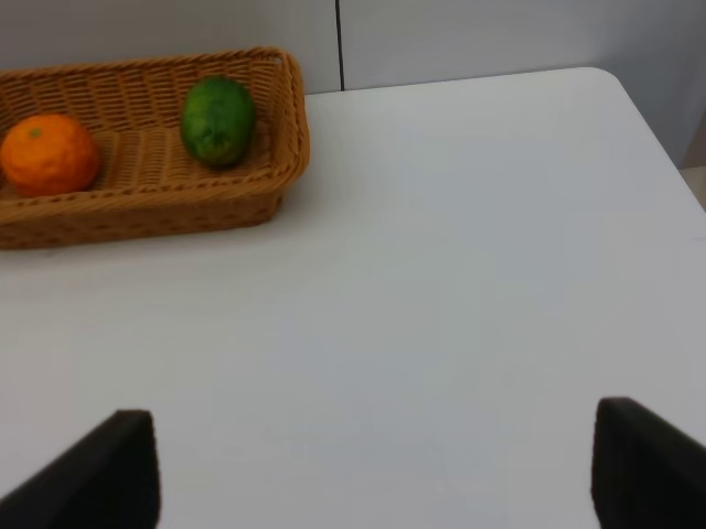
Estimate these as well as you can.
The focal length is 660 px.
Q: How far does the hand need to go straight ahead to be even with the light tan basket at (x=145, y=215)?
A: 35.3 cm.
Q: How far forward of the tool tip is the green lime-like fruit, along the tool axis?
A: 39.5 cm.
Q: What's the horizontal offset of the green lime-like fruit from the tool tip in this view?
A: 10.1 cm to the left.
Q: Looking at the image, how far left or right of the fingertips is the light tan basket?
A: 15.0 cm to the left.
